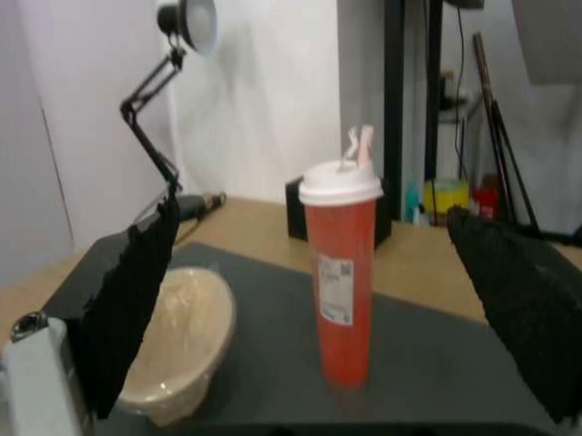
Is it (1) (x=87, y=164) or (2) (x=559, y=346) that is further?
(1) (x=87, y=164)

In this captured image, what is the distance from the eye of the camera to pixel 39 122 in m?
1.02

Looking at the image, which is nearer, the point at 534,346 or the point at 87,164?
the point at 534,346

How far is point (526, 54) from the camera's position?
158.6 cm

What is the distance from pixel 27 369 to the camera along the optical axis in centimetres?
6.0

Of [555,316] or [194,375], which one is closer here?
[555,316]

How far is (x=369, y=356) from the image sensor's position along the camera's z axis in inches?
16.23

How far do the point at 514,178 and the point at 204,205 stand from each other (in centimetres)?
248.4

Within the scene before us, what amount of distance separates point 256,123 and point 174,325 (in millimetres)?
593

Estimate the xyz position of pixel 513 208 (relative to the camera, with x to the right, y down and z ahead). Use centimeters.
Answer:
(163.9, -5.4, 236.6)

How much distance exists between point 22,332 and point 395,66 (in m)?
0.87

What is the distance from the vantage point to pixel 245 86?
3.068ft

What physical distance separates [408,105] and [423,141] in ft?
1.02

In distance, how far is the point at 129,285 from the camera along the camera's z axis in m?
0.09

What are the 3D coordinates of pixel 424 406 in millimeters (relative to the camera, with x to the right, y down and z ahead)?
(144, 153, 349)

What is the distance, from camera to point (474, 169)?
2530 mm

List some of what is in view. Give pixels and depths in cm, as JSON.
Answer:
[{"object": "cup", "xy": [341, 273], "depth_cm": 33.5}]

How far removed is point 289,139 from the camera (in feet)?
2.92
